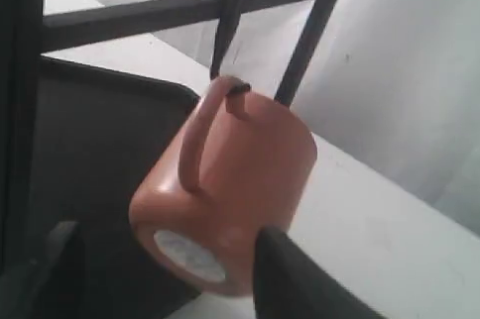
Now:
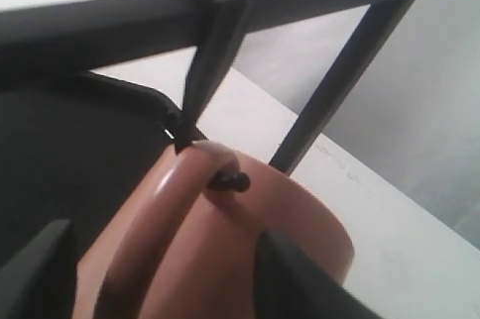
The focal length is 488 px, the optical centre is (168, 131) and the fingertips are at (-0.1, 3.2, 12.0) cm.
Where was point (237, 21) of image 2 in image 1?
[237, 4]
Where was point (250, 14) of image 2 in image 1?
[243, 2]
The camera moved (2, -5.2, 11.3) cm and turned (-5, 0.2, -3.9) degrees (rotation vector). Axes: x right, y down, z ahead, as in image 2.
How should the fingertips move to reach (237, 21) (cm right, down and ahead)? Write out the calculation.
Same point in image 1: (237, 4)
Lens distortion: small
With the camera's turn undone = (237, 4) rotated by (5, -0.2, 3.9) degrees = (247, -37)
Disparity in y = -37 − 21 = -58 px
Pixels from centre = -37 − 131 = -168 px
Depth = (focal length × move down − pixels from centre × move ahead) ÷ disparity = (488 × (-5.2) − (-168) × 11.3) ÷ (-58) = (-2537.6 − (-1898.4)) ÷ (-58) = -639.2 ÷ (-58) = 11.0 cm
Right of the camera = (x − centre x) × depth ÷ focal length = (237 − 168) × 11.0 ÷ 488 = 1.6 cm
Down from the camera = (y − centre y) × depth ÷ focal length = (21 − 131) × 11.0 ÷ 488 = -2.5 cm
From the fingertips = (right, down, depth) − fingertips = (1.6, -2.5, 11.0) − (-0.1, 3.2, 12.0) = (1.7, -5.7, -1.0) cm
Between the fingers? no
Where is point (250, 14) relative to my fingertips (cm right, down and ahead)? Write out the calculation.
Same point in image 1: (243, 2)
Lens distortion: small
With the camera's turn undone = (243, 2) rotated by (5, -0.2, 3.9) degrees = (254, -39)
Disparity in y = -39 − 14 = -53 px
Pixels from centre = -39 − 131 = -170 px
Depth = (focal length × move down − pixels from centre × move ahead) ÷ disparity = (488 × (-5.2) − (-170) × 11.3) ÷ (-53) = (-2537.6 − (-1921)) ÷ (-53) = -616.6 ÷ (-53) = 11.6 cm
Right of the camera = (x − centre x) × depth ÷ focal length = (250 − 168) × 11.6 ÷ 488 = 1.9 cm
Down from the camera = (y − centre y) × depth ÷ focal length = (14 − 131) × 11.6 ÷ 488 = -2.8 cm
From the fingertips = (right, down, depth) − fingertips = (1.9, -2.8, 11.6) − (-0.1, 3.2, 12.0) = (2.0, -6.0, -0.4) cm
Between the fingers? no
